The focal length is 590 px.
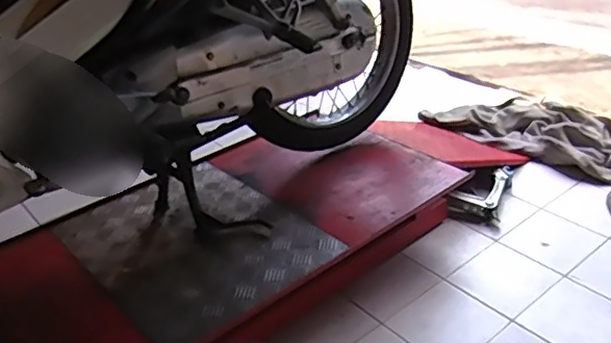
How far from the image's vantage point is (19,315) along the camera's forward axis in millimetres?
1172

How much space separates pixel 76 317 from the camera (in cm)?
119.4

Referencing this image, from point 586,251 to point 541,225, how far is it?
14.0 centimetres

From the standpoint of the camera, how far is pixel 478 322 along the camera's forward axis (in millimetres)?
1181

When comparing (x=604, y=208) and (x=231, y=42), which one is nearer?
(x=231, y=42)

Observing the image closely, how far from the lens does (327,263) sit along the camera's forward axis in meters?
1.136

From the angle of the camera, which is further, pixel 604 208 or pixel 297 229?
pixel 604 208

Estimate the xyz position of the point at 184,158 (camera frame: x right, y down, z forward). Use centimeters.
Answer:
(-24.7, -2.5, 128.9)

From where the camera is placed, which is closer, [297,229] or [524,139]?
[297,229]

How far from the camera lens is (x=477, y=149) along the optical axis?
178.2 cm

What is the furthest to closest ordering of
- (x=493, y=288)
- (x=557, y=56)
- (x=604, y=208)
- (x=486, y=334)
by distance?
1. (x=557, y=56)
2. (x=604, y=208)
3. (x=493, y=288)
4. (x=486, y=334)

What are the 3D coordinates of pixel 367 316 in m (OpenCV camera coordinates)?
(0.134, 0.311, 1.246)

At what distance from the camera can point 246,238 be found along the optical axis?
1247 millimetres

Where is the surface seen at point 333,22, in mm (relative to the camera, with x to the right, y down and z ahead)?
(65, -324, 1309)

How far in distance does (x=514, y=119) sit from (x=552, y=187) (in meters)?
0.365

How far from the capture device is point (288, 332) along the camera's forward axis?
4.033 feet

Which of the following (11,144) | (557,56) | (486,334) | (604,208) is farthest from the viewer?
(557,56)

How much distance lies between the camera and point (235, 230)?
126.2 cm

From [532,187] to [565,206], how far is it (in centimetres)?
12.4

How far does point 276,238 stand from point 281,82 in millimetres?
326

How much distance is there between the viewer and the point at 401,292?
129.6 centimetres

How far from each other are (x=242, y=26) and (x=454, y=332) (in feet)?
2.415

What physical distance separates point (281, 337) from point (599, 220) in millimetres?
847
